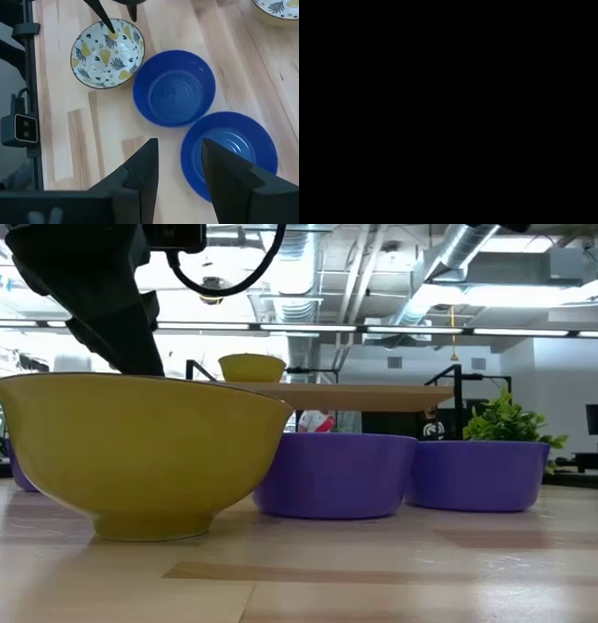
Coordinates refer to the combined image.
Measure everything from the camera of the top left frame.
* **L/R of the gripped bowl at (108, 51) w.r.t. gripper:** left
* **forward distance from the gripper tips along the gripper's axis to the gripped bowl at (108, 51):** 28.3 cm
